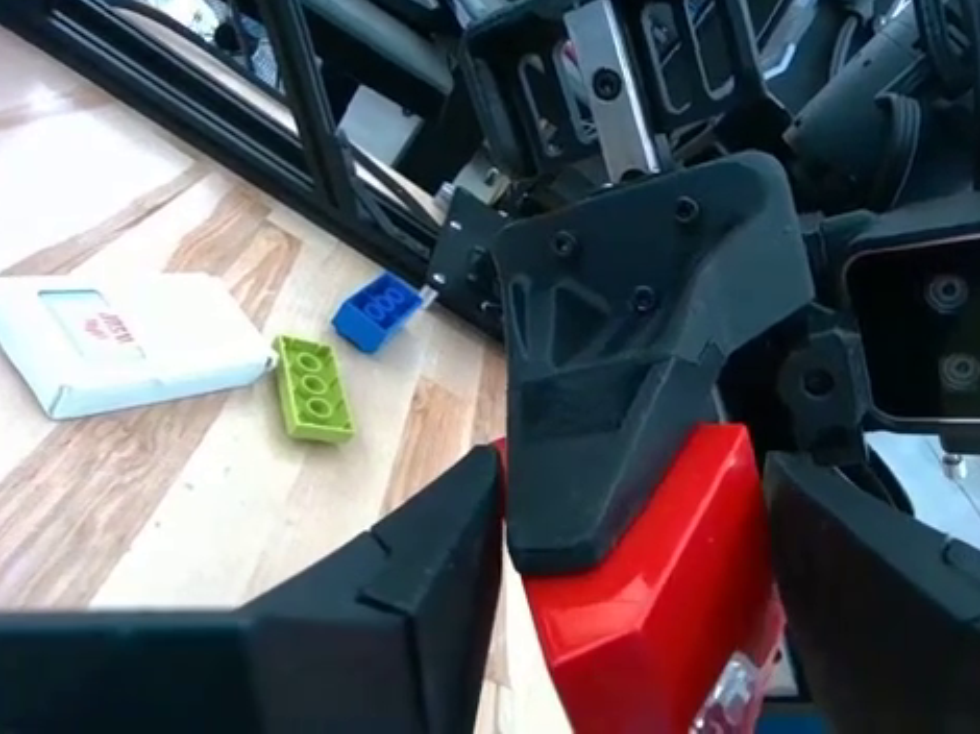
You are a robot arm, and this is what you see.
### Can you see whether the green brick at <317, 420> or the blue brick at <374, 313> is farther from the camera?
the blue brick

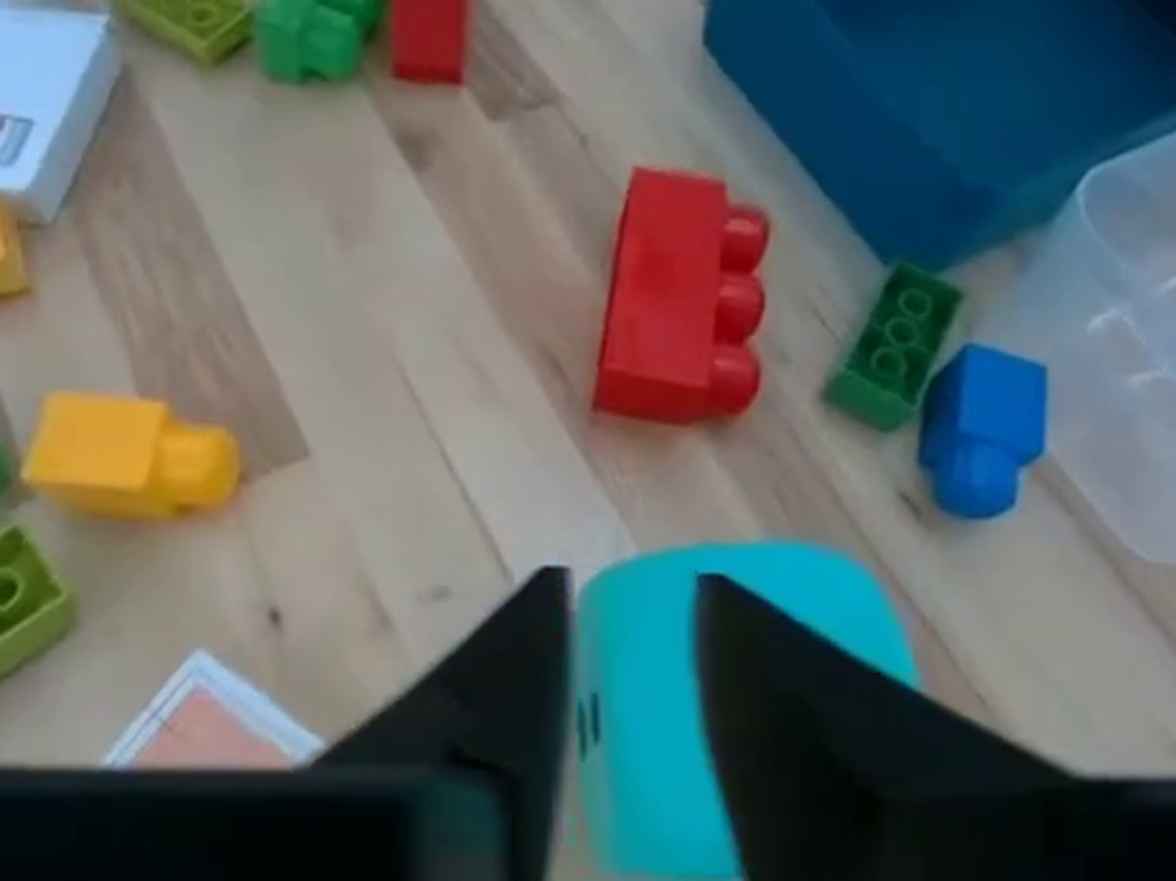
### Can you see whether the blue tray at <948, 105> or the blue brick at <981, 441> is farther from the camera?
the blue tray

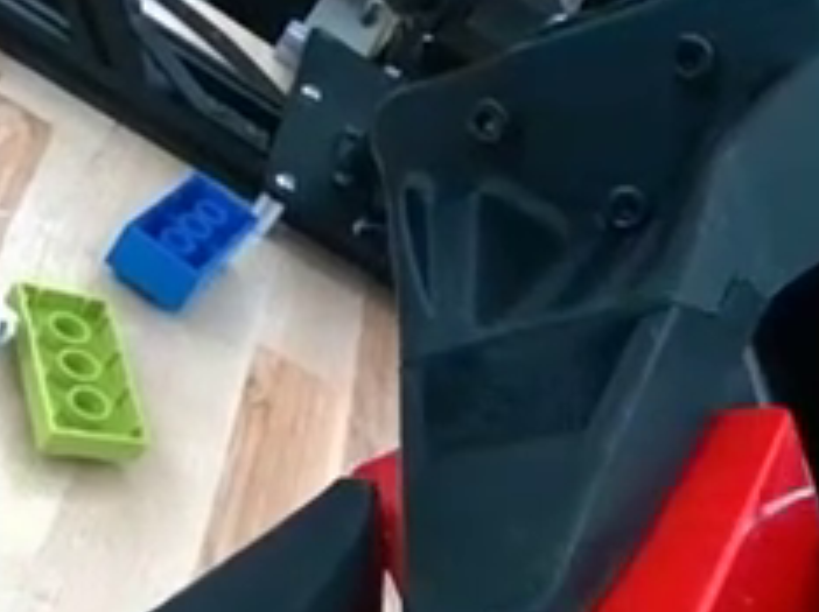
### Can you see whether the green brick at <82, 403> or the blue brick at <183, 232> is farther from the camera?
the blue brick

